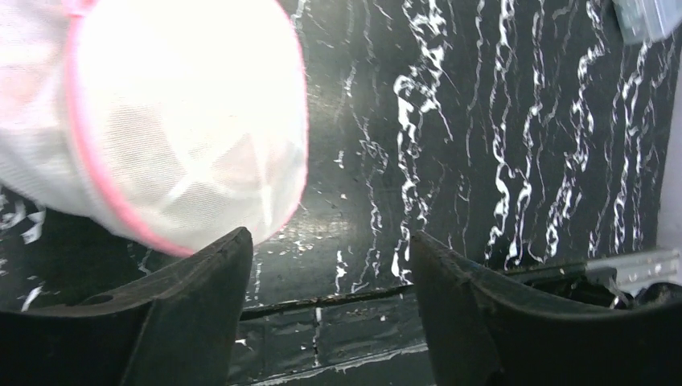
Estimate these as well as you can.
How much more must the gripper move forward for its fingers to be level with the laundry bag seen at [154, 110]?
0.050 m.
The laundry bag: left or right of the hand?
Left.
